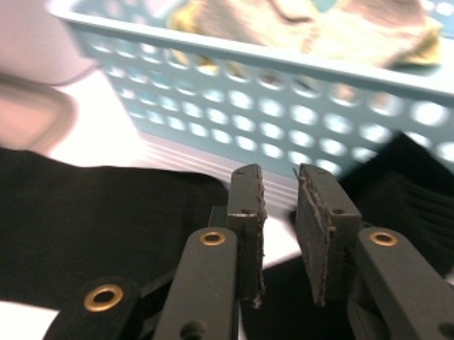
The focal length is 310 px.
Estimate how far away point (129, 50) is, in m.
0.15
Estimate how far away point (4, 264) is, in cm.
14.7
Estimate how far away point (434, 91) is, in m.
0.10
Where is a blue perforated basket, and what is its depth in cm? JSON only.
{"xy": [271, 109], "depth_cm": 13.9}
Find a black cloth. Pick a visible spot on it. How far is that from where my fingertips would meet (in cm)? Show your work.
Where the fingertips would meet: at (276, 188), depth ≈ 11.2 cm
Black cloth: at (61, 224), depth ≈ 15.9 cm
Ahead = object depth - fingertip depth = 15.9 - 11.2 = 4.7 cm
Right of the fingertips ≈ -10.7 cm
Down from the fingertips ≈ 2.2 cm
Distance = √(ahead² + right² + down²) = √(4.7² + (-10.7)² + 2.2²) = 11.9 cm
